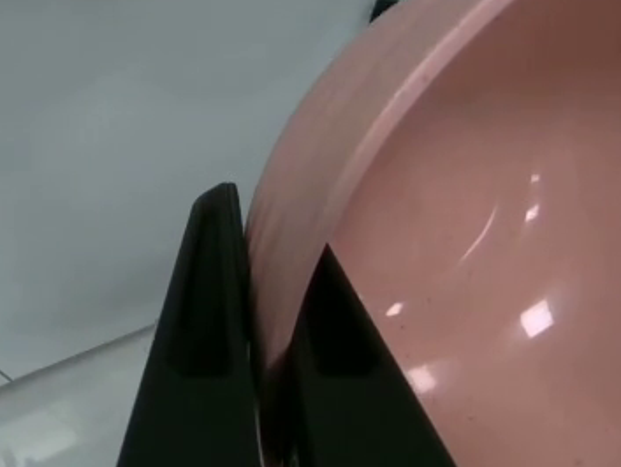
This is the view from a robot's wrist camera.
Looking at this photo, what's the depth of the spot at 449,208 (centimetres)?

16 cm

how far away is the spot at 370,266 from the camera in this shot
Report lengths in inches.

6 in

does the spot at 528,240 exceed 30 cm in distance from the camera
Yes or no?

no

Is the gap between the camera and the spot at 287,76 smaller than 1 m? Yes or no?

yes

